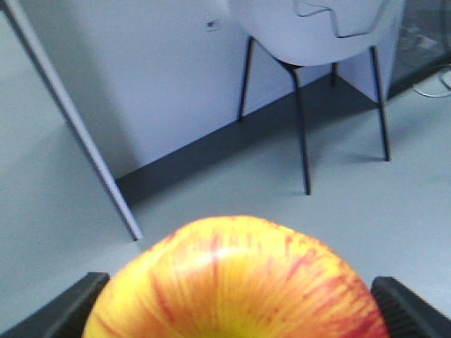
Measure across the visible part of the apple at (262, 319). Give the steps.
Actual size ≈ 6.5 cm
Edge pixels: (88, 319), (382, 319)
Size in the image = 382 - 88 = 294 px
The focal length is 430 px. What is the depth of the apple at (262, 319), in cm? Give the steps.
Distance = focal length * actual size / size in the image = 430 * 6.5 / 294 = 9.5 cm
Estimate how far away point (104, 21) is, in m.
1.286
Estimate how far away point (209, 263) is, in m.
0.093
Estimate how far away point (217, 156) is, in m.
1.789
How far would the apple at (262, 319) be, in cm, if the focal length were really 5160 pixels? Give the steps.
Distance = focal length * actual size / size in the image = 5160 * 6.5 / 294 = 114.1 cm
